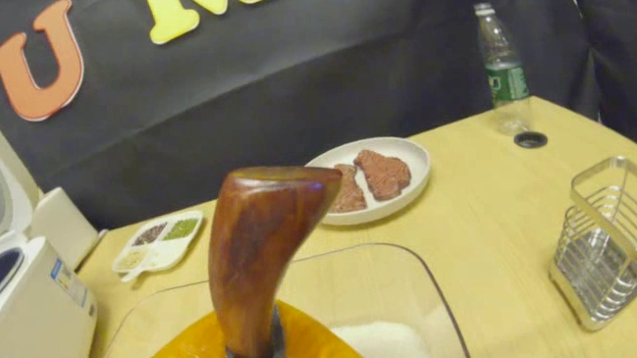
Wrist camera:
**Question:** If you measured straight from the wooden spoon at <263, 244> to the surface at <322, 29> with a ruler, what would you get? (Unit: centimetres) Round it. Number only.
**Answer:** 59

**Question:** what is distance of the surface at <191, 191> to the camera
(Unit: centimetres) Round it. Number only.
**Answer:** 66

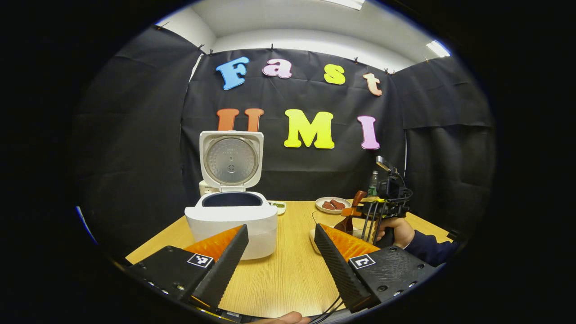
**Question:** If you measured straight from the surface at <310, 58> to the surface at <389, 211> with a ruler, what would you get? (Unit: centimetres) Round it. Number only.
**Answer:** 121

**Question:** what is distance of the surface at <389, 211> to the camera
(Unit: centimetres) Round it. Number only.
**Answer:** 25

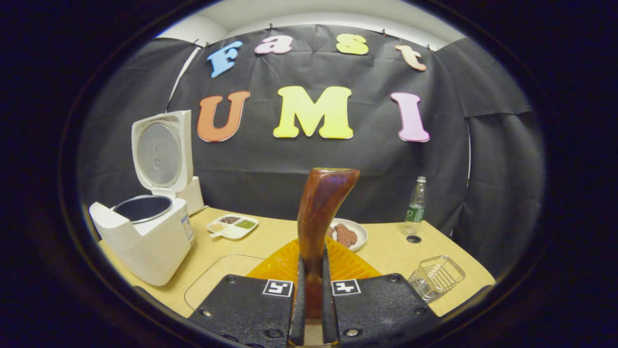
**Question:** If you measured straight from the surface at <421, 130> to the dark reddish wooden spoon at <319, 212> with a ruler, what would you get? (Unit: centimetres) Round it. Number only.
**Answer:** 77

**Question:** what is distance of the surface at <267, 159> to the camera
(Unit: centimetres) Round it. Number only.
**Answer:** 67

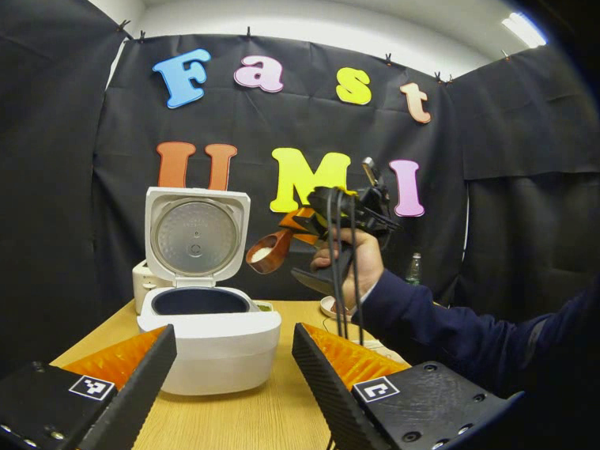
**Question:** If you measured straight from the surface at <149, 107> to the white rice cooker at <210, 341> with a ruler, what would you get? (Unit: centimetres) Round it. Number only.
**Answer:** 97

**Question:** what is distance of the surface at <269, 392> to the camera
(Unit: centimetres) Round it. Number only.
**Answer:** 34

